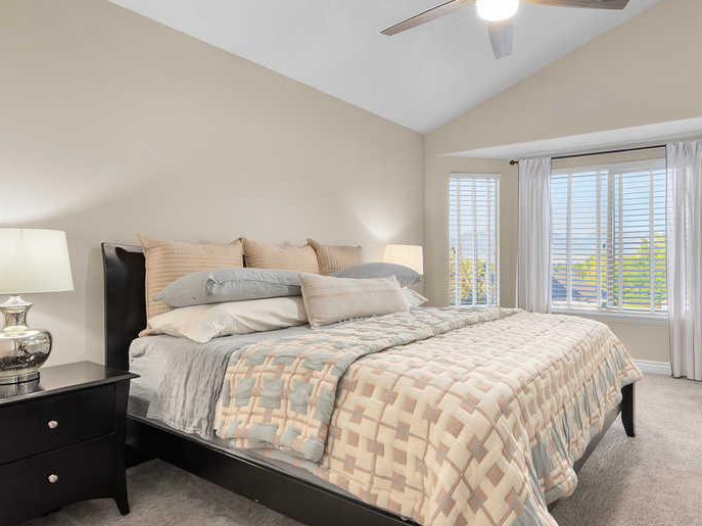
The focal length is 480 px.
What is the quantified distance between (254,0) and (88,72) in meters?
1.05

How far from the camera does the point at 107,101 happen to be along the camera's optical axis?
2900mm

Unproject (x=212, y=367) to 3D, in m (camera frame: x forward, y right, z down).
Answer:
(2.26, -0.60, 0.46)

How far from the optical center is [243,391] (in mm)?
2067

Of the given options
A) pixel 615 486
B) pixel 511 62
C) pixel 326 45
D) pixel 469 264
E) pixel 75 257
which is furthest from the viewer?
pixel 469 264

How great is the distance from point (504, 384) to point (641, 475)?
1.51 m

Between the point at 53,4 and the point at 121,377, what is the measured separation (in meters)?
1.97

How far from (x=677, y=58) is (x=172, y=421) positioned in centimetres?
458

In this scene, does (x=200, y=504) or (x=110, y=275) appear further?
(x=110, y=275)

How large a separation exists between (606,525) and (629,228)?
11.3 ft

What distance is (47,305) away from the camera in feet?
8.86

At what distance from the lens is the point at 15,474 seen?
6.85ft

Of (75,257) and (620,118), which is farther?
(620,118)

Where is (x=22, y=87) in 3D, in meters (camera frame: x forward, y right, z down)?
(2.61, -1.61, -0.89)

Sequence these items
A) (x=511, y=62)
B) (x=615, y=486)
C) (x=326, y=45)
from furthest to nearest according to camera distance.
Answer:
(x=511, y=62), (x=326, y=45), (x=615, y=486)

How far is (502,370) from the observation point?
1650mm

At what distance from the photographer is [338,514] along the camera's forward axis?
173 cm

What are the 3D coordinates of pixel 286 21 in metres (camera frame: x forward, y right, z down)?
(3.27, -0.42, -1.64)

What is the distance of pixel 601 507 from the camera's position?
2.08 m

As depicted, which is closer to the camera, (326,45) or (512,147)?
(326,45)

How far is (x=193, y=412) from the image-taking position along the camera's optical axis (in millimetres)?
2291

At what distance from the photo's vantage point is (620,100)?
3.97 metres

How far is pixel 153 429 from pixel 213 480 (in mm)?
515
